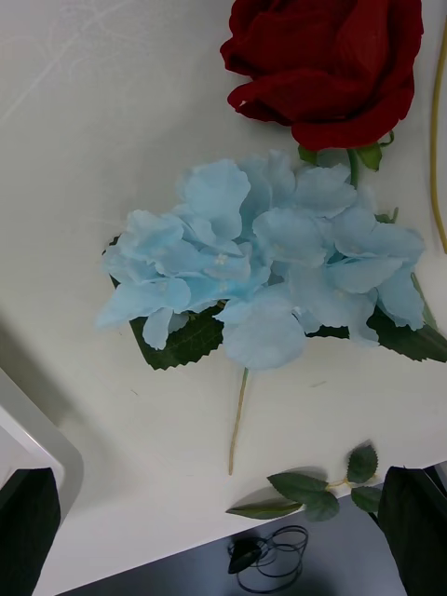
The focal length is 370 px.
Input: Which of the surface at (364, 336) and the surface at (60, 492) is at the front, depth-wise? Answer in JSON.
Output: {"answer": "surface at (364, 336)"}
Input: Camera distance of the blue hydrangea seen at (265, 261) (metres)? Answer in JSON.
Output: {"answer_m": 0.159}
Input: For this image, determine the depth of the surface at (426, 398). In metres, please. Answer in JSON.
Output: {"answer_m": 0.310}
